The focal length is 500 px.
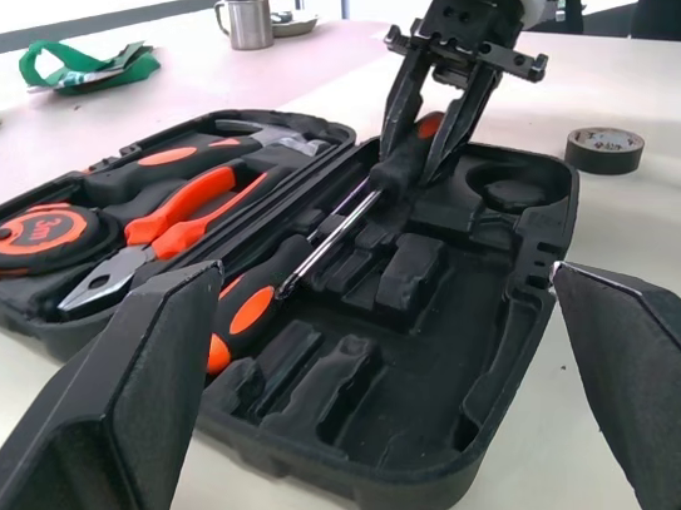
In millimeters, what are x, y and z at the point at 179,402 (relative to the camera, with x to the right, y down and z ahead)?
(-25, 23, 79)

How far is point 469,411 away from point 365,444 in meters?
0.04

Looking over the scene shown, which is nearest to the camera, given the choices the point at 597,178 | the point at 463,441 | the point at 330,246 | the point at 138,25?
the point at 463,441

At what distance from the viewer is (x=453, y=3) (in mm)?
260

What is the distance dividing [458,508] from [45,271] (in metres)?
0.20

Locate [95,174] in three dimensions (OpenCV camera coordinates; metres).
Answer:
(-0.143, -0.047, 0.293)

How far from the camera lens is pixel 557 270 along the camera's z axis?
3.96 inches

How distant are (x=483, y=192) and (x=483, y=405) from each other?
0.513 feet

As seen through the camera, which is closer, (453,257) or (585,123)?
(453,257)

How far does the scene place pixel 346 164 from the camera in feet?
1.00

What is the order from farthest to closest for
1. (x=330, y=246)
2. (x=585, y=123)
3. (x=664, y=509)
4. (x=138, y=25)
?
(x=138, y=25) → (x=585, y=123) → (x=330, y=246) → (x=664, y=509)

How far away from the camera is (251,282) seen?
0.21 meters

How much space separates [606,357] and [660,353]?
0.01 metres

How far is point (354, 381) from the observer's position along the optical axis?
173 mm

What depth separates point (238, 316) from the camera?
197 mm

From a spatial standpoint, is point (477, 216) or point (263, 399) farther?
point (477, 216)

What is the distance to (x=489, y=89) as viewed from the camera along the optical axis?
0.888 feet

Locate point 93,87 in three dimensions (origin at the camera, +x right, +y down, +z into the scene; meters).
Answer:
(-0.286, -0.195, 0.576)

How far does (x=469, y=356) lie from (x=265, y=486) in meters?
0.09

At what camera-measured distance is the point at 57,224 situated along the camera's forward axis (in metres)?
0.25

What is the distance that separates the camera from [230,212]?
0.836 feet

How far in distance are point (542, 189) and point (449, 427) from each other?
172 mm

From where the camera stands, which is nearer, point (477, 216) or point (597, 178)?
point (477, 216)
